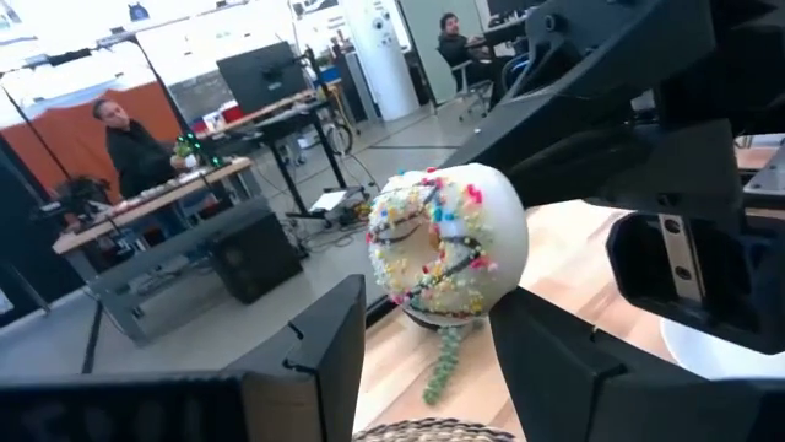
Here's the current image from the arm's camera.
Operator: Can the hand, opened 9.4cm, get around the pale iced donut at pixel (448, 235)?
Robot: Yes
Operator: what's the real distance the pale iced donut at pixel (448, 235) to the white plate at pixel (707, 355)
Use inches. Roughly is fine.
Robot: It's about 16in.
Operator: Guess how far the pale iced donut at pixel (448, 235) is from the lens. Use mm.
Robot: 93mm, roughly.
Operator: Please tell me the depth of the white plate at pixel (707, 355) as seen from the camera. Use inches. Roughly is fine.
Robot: 14in, roughly.
